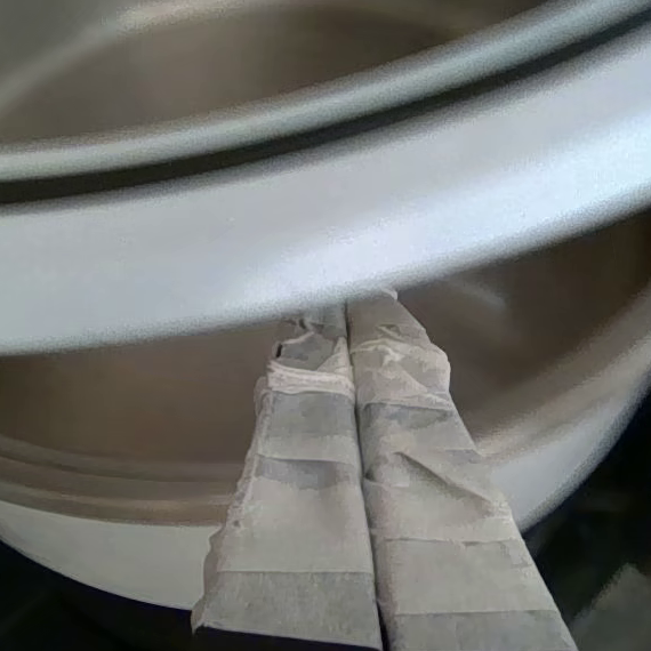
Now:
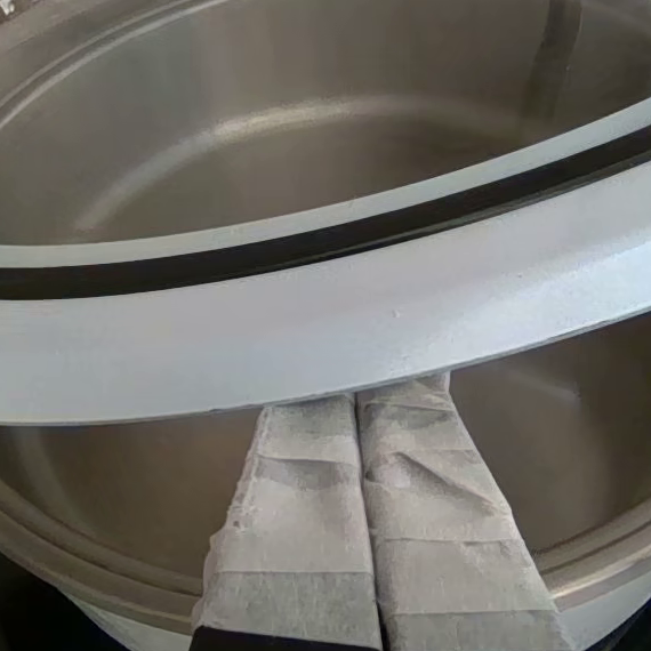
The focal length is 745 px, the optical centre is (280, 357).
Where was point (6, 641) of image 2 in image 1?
out of view
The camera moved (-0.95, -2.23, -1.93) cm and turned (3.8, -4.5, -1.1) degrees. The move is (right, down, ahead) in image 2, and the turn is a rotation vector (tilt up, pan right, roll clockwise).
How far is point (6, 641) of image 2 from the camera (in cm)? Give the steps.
Match in image 1: out of view, so can't triangulate
Depth ~ 28.6 cm
